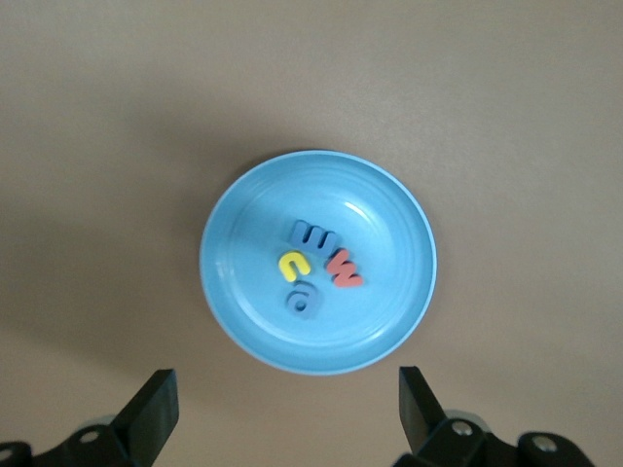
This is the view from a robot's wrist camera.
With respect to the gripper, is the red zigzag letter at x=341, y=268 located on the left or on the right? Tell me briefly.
Hmm, right.
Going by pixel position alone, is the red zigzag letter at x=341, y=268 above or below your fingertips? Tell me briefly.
In the camera image, the red zigzag letter at x=341, y=268 is above the fingertips.
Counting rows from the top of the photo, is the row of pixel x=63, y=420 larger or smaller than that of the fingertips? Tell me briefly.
The row number is larger for pixel x=63, y=420.
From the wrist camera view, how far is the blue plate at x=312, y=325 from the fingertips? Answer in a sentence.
I'd put it at 181 millimetres.
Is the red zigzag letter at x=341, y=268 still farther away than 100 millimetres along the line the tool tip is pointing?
Yep
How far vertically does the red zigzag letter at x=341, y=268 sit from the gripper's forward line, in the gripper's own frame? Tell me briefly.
Looks like 12 millimetres up.
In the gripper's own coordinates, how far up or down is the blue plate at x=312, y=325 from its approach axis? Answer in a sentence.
It's 43 millimetres down.
